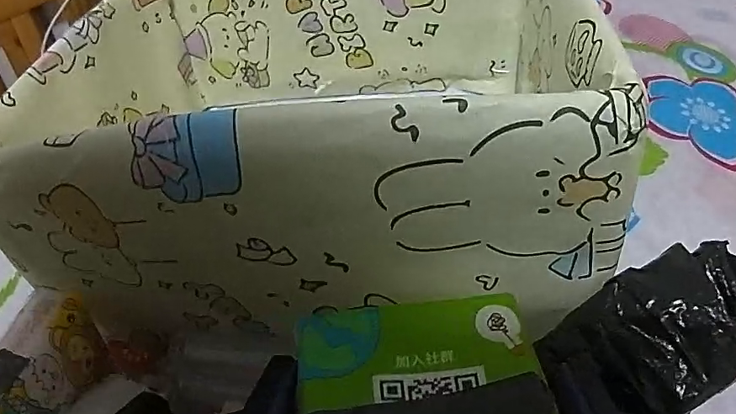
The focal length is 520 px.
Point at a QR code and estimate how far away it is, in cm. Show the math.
Pixel: (388, 386)
Opposite edges: (374, 389), (484, 380)
Span in the image = √((484 - 374)² + (389 - 380)²) = 110 px
Physical span ≈ 2.2 cm
Depth = focal length × physical span / span in the image = 520 × 2.2 / 110 = 10.4 cm
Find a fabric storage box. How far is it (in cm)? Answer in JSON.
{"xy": [285, 128], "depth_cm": 9.4}
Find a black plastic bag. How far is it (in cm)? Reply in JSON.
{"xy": [668, 333], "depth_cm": 10.9}
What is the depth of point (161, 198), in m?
0.11
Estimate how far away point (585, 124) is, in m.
0.09
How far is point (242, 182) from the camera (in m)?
0.10
